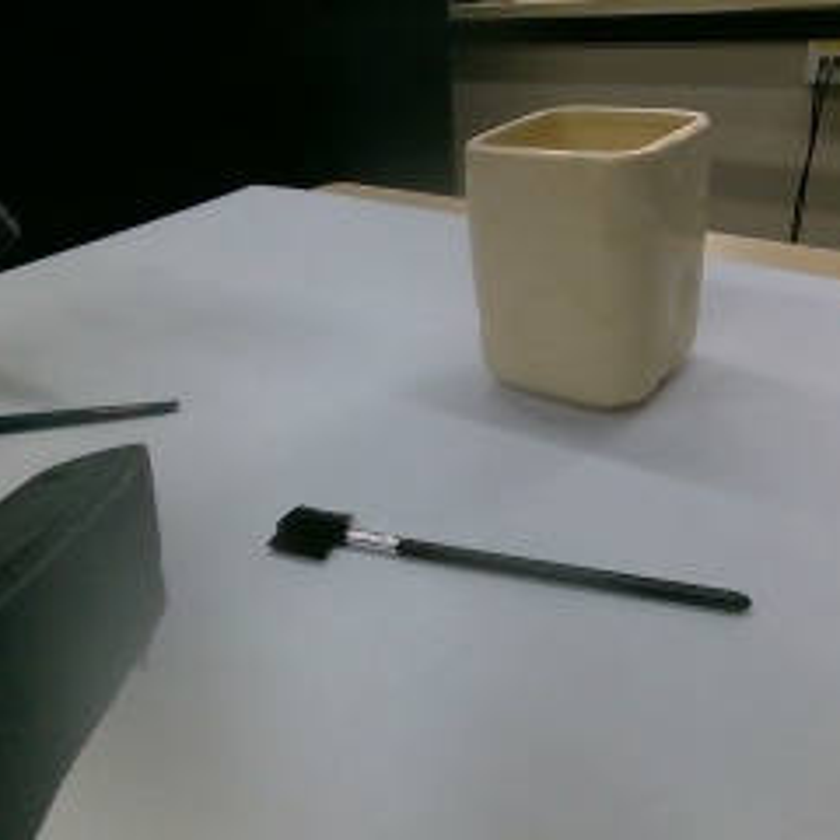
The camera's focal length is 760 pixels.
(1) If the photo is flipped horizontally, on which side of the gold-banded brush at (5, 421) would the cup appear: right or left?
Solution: Left
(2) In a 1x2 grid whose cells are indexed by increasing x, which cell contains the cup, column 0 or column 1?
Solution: Column 1
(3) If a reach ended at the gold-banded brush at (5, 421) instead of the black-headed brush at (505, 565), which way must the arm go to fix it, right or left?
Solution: Right
